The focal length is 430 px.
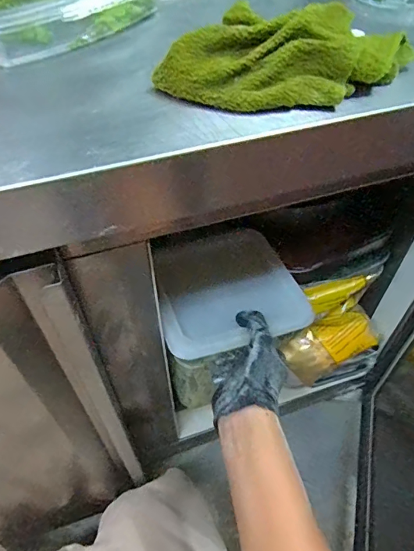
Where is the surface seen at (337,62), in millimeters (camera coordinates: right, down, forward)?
(82, -134, 271)

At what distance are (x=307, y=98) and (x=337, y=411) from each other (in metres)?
0.84

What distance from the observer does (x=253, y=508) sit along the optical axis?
375 mm

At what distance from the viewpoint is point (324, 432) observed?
36.82 inches

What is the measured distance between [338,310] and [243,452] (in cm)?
33.8

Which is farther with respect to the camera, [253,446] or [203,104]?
[253,446]

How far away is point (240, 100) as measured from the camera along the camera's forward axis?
27.0 cm

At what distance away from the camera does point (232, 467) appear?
1.317 feet

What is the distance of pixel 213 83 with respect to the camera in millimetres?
274

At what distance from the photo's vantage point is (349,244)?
62.2 cm

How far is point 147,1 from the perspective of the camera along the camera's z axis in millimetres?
385

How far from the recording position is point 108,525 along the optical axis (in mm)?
597

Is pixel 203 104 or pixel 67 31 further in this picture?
pixel 67 31

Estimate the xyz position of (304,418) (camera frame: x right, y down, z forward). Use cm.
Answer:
(22.6, 33.1, 97.2)

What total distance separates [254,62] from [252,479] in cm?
34.3

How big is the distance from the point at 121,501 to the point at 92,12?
612mm

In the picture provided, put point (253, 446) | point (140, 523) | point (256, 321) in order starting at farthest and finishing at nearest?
point (140, 523), point (256, 321), point (253, 446)

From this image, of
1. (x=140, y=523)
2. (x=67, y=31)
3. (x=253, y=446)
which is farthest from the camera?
(x=140, y=523)

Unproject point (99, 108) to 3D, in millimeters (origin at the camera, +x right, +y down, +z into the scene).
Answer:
(-76, -119, 305)

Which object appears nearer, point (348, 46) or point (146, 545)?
point (348, 46)

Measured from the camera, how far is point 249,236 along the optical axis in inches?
23.92

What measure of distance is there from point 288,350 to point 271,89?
495 millimetres

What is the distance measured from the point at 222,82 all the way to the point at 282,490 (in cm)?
33.6
